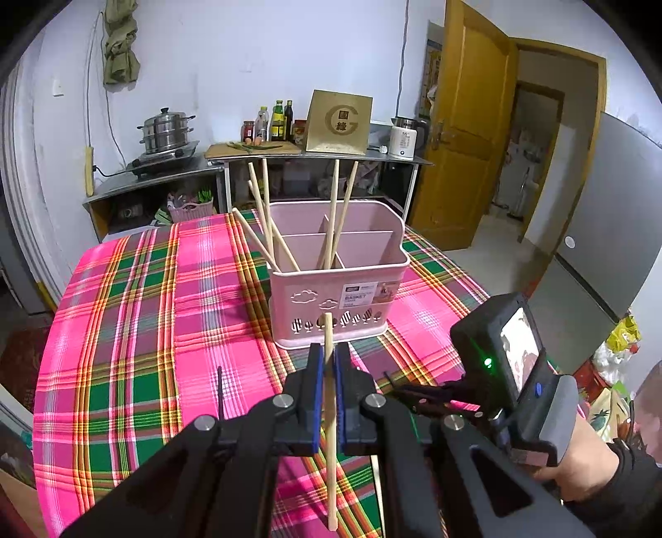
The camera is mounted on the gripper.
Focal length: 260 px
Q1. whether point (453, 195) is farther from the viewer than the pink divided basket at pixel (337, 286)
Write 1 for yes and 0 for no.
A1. 1

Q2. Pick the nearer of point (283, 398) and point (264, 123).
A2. point (283, 398)

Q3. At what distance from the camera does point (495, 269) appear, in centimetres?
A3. 183.7 cm

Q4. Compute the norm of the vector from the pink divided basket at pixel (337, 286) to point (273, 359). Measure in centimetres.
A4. 11.4 cm

